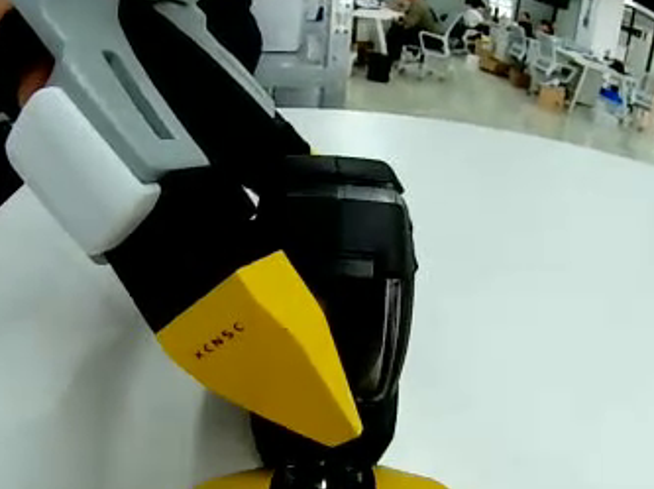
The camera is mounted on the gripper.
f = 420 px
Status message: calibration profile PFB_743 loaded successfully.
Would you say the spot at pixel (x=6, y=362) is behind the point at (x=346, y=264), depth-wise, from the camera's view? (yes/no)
yes
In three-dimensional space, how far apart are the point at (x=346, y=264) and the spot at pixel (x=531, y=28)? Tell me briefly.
~6078 mm
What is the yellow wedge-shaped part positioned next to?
It is next to a black object with a glossy surface.
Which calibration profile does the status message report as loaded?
The status message reports that calibration profile PFB_743 was loaded.
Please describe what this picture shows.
The picture shows grey, white, black and yellow equipment over a large white surface, with an office containing desks, chairs and seated people in the background.
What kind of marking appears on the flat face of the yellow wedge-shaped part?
Small dark printed lettering.
